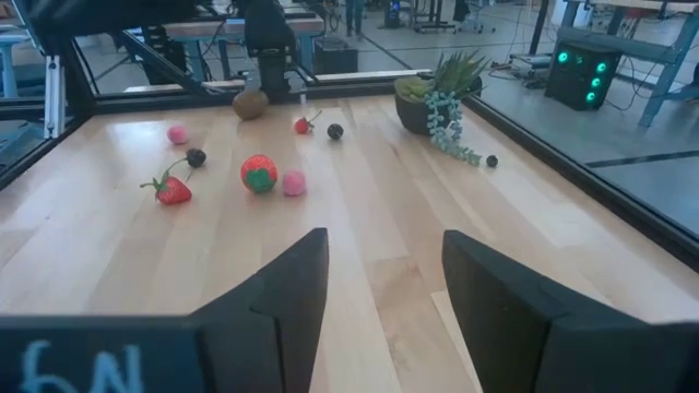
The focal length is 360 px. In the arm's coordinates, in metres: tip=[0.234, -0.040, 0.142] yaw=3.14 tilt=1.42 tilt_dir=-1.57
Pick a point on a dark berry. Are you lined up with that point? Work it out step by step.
Dark berry: at (194, 154)
Spot straight below the gripper: below the picture
Gap right in the picture ≈ -0.216 m
Gap up in the picture ≈ 0.349 m
Picture right, in the arm's axes = (cos(yaw), sin(yaw)) = (cos(3.14), sin(3.14)) = (-1.000, 0.002)
Picture up, in the arm's axes = (-sin(yaw), cos(yaw)) = (-0.002, -1.000)
Move = gap right × picture right + gap up × picture up = -0.216 × (-1.000, 0.002) + 0.349 × (-0.002, -1.000) = (0.215, -0.349) m
Goal = tip + move = (0.234, -0.040) + (0.215, -0.349) = (0.449, -0.389) m
Length of the move = √(0.215² + (-0.349)²) = 0.410 m
Lined up (within 0.02 m)? 0.410 ≥ 0.02, so no
